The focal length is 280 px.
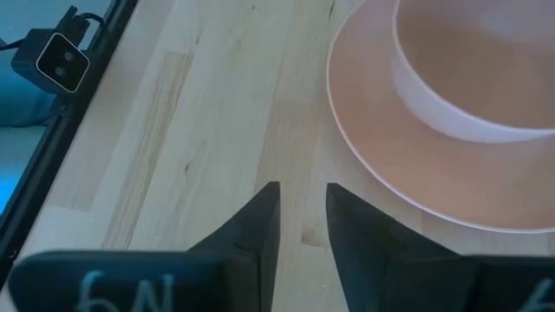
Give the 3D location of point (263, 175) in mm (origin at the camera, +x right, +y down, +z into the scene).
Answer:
(-12, 18, 256)

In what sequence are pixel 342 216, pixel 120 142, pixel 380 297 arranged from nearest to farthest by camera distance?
pixel 380 297, pixel 342 216, pixel 120 142

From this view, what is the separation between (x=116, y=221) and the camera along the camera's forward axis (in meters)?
0.246

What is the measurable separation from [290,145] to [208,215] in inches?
3.83

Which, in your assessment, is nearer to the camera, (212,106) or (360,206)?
(360,206)

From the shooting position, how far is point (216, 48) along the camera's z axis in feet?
1.009

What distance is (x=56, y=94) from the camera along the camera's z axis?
0.269 m

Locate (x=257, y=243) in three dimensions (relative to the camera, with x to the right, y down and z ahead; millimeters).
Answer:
(-4, 19, 62)

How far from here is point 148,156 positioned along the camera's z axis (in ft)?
0.873

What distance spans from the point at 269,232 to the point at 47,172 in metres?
0.282

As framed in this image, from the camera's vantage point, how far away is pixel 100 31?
30.3cm

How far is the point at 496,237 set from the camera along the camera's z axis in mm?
228

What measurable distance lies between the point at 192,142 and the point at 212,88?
61mm

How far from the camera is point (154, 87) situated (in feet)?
0.961

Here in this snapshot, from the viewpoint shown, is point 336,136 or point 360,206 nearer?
point 360,206

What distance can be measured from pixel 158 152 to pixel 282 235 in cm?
14.1

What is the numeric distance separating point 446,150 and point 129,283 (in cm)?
27.8

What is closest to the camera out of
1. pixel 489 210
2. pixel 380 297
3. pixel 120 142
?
pixel 380 297

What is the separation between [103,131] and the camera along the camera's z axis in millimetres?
277

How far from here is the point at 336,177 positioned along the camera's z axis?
0.253 metres

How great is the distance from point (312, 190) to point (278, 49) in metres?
0.158

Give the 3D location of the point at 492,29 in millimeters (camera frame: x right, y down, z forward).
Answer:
(203, -118, 261)

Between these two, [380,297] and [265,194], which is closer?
[380,297]
